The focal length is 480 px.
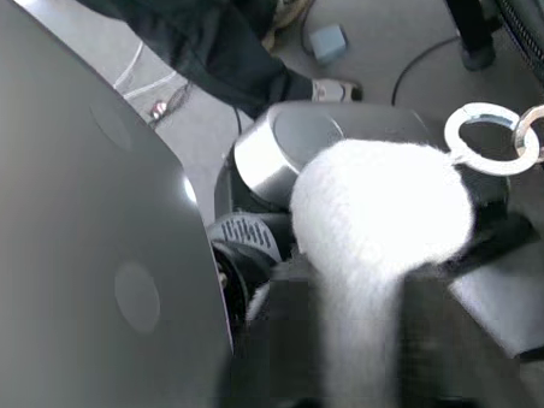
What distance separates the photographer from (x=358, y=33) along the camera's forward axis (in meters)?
1.062

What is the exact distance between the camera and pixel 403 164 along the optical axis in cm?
9.3

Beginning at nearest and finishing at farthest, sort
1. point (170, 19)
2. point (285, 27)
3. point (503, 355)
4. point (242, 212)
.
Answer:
point (503, 355) → point (242, 212) → point (170, 19) → point (285, 27)

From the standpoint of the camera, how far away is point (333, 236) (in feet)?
0.281

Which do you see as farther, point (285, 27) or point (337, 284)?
point (285, 27)

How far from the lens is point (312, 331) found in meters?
0.070

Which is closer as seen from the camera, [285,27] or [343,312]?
[343,312]

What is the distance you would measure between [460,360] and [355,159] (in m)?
0.045

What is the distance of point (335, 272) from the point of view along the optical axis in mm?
82

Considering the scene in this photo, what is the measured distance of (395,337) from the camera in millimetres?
76

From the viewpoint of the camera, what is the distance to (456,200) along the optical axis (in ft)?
0.297

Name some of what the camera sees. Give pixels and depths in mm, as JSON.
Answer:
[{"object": "white fluffy pompom", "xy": [374, 218], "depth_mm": 85}]

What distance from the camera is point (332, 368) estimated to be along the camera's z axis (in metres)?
0.077

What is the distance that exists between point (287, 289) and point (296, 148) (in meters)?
0.268

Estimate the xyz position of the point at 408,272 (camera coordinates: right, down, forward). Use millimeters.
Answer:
(24, 12, 80)

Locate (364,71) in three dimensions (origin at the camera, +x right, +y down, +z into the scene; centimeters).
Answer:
(20.2, -28.9, 103.7)
